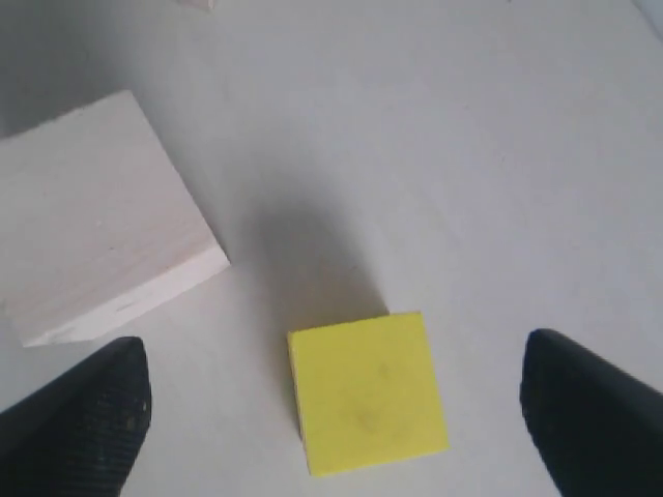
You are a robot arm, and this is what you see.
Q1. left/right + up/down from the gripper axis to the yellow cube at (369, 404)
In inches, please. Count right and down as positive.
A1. [0.6, 2.8]

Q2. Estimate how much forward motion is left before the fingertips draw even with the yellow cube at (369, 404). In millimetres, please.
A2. 76

